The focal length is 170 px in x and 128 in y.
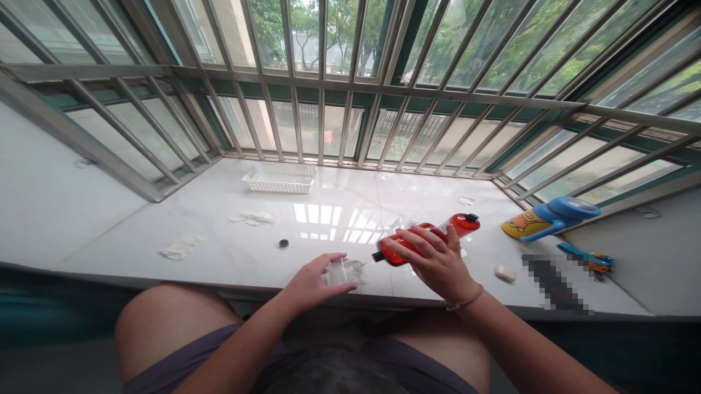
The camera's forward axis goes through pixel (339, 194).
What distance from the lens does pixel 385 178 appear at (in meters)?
0.899

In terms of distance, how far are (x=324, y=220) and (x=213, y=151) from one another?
3.050 feet

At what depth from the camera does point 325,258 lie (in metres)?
0.359

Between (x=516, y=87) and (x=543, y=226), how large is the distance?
0.618 meters

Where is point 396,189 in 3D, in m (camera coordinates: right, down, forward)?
(0.336, -0.041, 0.989)

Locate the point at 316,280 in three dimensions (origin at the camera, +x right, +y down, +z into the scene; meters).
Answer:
(-0.045, 0.219, 0.327)

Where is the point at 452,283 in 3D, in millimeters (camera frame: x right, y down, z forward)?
(186, 193, 279)

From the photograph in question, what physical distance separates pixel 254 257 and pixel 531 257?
0.833 meters

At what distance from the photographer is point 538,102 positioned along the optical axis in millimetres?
560

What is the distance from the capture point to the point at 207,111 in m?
0.717

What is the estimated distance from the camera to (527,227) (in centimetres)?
54.0

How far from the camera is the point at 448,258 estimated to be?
0.290 m

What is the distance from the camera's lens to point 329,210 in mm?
1252

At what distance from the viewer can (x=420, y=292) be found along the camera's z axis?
1.414ft

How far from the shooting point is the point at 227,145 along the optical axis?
867 millimetres

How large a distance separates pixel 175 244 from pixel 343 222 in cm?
123.4
